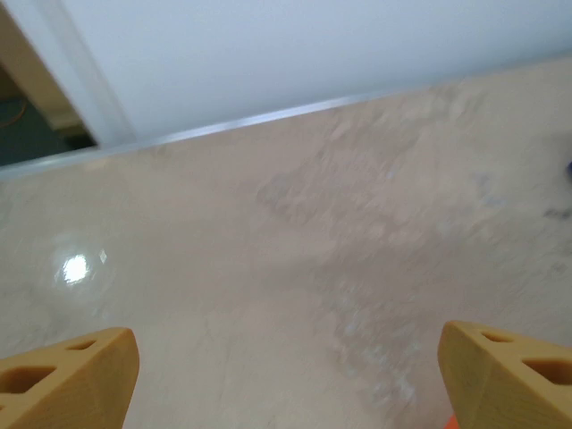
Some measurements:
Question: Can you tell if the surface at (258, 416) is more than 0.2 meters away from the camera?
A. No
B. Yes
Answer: B

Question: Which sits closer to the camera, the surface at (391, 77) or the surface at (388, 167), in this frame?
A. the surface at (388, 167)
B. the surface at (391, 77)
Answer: A

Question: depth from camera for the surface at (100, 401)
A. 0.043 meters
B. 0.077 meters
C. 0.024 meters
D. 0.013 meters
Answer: B

